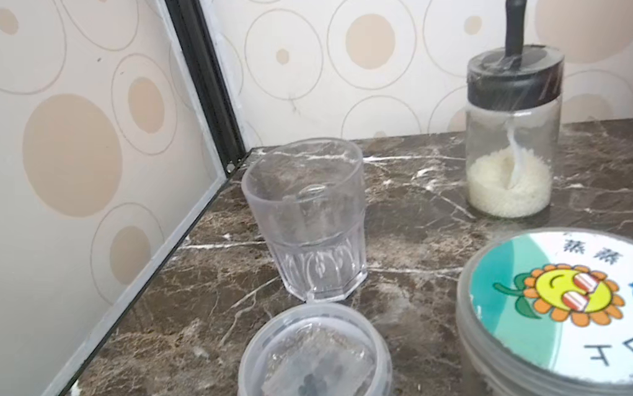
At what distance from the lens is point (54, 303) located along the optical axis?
0.353 metres

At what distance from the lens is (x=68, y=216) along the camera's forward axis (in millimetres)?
369

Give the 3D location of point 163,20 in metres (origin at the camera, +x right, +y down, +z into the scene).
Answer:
(-0.184, -0.199, 0.500)

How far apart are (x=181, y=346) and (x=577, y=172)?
35.2cm

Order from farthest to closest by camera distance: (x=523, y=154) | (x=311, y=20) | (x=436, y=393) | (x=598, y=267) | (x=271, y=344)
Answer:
(x=311, y=20), (x=523, y=154), (x=436, y=393), (x=271, y=344), (x=598, y=267)

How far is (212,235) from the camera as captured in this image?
1.322ft

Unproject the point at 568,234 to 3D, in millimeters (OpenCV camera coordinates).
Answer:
(109, 15, 183)

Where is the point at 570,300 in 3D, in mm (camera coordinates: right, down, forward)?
(93, 35, 154)

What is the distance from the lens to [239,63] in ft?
1.799

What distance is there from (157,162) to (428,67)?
33.1 cm

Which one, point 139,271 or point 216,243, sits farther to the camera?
point 139,271

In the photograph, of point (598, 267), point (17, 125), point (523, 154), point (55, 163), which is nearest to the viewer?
point (598, 267)

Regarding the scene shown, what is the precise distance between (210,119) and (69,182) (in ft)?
0.742

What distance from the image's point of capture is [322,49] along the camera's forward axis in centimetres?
51.1

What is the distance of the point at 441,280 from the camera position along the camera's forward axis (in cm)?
29.6

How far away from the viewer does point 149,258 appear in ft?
1.520

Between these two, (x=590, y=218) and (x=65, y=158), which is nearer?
(x=590, y=218)

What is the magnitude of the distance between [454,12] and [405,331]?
33.9 centimetres

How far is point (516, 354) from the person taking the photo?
0.140 meters

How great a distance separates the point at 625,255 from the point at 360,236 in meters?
0.159

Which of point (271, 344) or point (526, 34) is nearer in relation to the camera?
point (271, 344)

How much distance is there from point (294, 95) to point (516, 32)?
1.021 ft

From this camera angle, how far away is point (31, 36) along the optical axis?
13.51 inches
